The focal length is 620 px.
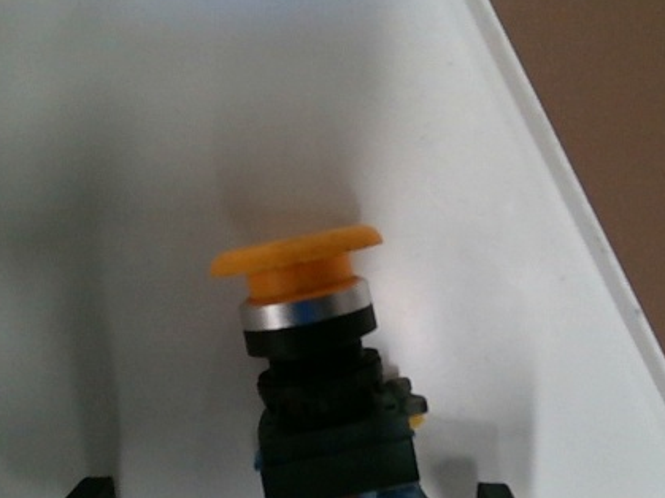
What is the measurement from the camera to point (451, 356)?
15.9cm

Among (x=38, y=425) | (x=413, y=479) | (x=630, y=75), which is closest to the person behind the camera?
(x=413, y=479)

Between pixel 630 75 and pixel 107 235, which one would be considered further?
pixel 630 75

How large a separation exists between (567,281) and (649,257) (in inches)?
9.33

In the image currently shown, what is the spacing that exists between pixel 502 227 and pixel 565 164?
2.4 centimetres

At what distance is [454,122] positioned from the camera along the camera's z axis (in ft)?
0.53

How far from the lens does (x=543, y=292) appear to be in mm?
161

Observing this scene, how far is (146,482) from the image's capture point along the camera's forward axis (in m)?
0.15

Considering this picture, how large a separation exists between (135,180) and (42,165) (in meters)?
0.02

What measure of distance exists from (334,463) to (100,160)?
0.304 ft

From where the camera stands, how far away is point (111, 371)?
0.15m

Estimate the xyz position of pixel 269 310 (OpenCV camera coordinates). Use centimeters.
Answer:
(-1.4, 1.3, 13.3)

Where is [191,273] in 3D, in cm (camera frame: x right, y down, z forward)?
(-3.5, 0.6, 15.5)

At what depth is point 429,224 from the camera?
160 mm

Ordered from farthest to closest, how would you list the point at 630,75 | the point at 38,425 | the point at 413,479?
the point at 630,75 > the point at 38,425 > the point at 413,479

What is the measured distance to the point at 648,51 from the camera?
366 millimetres

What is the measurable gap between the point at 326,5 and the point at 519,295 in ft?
0.30

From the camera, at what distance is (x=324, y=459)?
0.13 m

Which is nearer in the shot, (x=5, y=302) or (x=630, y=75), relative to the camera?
(x=5, y=302)

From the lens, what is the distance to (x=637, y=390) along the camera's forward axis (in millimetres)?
161

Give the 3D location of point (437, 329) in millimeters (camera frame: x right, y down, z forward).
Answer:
(27, 21, 159)

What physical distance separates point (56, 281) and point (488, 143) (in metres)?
0.12
